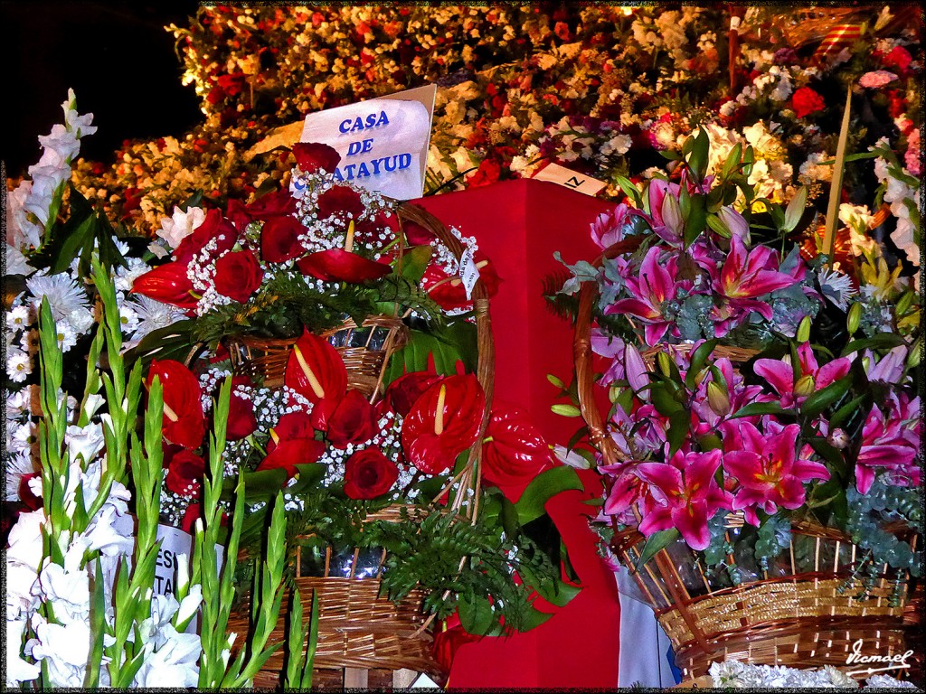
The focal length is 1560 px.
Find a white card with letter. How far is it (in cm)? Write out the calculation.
Location: (379, 141)
Opposite edges: (302, 134), (428, 145)
Size in pixels = √((428 − 302)² + (145 − 134)²) = 126 px
Real size ≈ 20.1 cm
Distance = focal length × real size / size in pixels = 1560 × 20.1 / 126 = 248.9 cm
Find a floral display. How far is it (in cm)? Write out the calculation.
Location: (748, 379)
Opposite edges: (648, 186), (863, 582)
Size in pixels = √((863 − 648)² + (582 − 186)²) = 451 px
Real size ≈ 61.1 cm
Distance = focal length × real size / size in pixels = 1560 × 61.1 / 451 = 211.3 cm
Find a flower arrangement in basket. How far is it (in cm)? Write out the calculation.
Location: (358, 418)
Opposite edges: (251, 207), (469, 633)
Size in pixels = √((469 − 251)² + (633 − 207)²) = 479 px
Real size ≈ 64.4 cm
Distance = focal length × real size / size in pixels = 1560 × 64.4 / 479 = 209.7 cm
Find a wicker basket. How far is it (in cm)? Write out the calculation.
Location: (347, 591)
Opposite edges: (329, 680), (448, 229)
Size in pixels = √((448 − 329)² + (680 − 229)²) = 466 px
Real size ≈ 61.2 cm
Distance = focal length × real size / size in pixels = 1560 × 61.2 / 466 = 204.9 cm
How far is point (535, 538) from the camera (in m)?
2.17
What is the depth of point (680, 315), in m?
2.15
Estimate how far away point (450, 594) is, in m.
2.08
